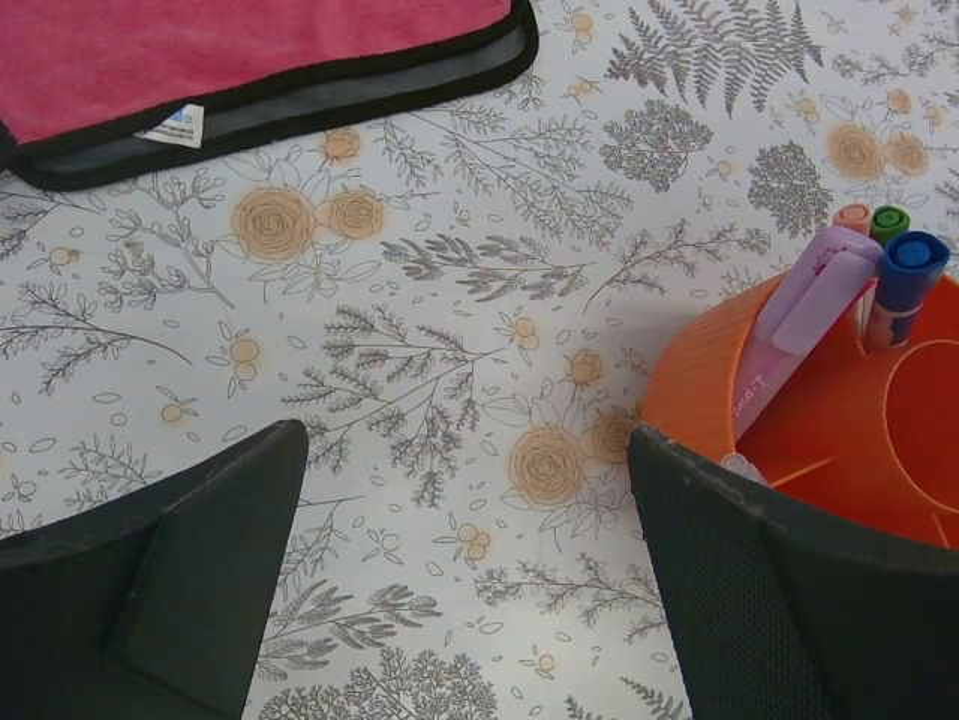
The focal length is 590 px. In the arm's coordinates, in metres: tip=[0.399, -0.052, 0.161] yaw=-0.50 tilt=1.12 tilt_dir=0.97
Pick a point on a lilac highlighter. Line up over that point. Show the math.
Lilac highlighter: pixel (802, 300)
Going straight down, the gripper lands at: (404, 468)
Offset right in the picture ≈ 0.126 m
Offset up in the picture ≈ 0.054 m
Picture right, in the arm's axes = (cos(yaw), sin(yaw)) = (cos(-0.50), sin(-0.50)) = (0.878, -0.479)
Picture up, in the arm's axes = (-sin(yaw), cos(yaw)) = (0.479, 0.878)
Move = offset right × picture right + offset up × picture up = 0.126 × (0.878, -0.479) + 0.054 × (0.479, 0.878) = (0.136, -0.013) m
Target = tip + move = (0.399, -0.052) + (0.136, -0.013) = (0.535, -0.065) m
Distance to move = √(0.136² + (-0.013)²) = 0.137 m
Lined up to begin with (within 0.02 m)? 0.137 ≥ 0.02, so no
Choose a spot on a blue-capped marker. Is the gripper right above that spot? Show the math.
Blue-capped marker: pixel (907, 270)
Going straight down, the gripper lands at: (404, 468)
Offset right in the picture ≈ 0.141 m
Offset up in the picture ≈ 0.055 m
Picture right, in the arm's axes = (cos(yaw), sin(yaw)) = (cos(-0.50), sin(-0.50)) = (0.878, -0.479)
Picture up, in the arm's axes = (-sin(yaw), cos(yaw)) = (0.479, 0.878)
Move = offset right × picture right + offset up × picture up = 0.141 × (0.878, -0.479) + 0.055 × (0.479, 0.878) = (0.150, -0.019) m
Target = tip + move = (0.399, -0.052) + (0.150, -0.019) = (0.549, -0.071) m
Distance to move = √(0.150² + (-0.019)²) = 0.151 m
Lined up (within 0.02 m)? 0.151 ≥ 0.02, so no
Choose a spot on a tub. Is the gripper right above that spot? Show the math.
Tub: pixel (705, 398)
Going straight down, the gripper lands at: (404, 468)
Offset right in the picture ≈ 0.107 m
Offset up in the picture ≈ 0.024 m
Picture right, in the arm's axes = (cos(yaw), sin(yaw)) = (cos(-0.50), sin(-0.50)) = (0.878, -0.479)
Picture up, in the arm's axes = (-sin(yaw), cos(yaw)) = (0.479, 0.878)
Move = offset right × picture right + offset up × picture up = 0.107 × (0.878, -0.479) + 0.024 × (0.479, 0.878) = (0.105, -0.030) m
Target = tip + move = (0.399, -0.052) + (0.105, -0.030) = (0.504, -0.082) m
Distance to move = √(0.105² + (-0.030)²) = 0.109 m
Lined up (within 0.02 m)? 0.109 ≥ 0.02, so no
